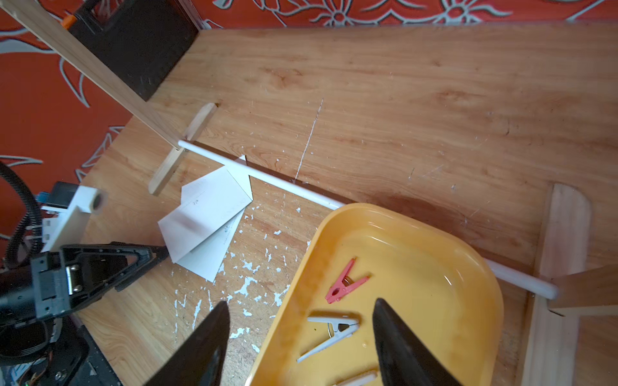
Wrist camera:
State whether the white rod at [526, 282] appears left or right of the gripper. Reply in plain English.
Should be right.

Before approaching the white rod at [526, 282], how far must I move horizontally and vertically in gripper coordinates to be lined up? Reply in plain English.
Shift 0.209 meters right and 0.076 meters down.

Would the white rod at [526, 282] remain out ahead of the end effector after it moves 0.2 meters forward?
No

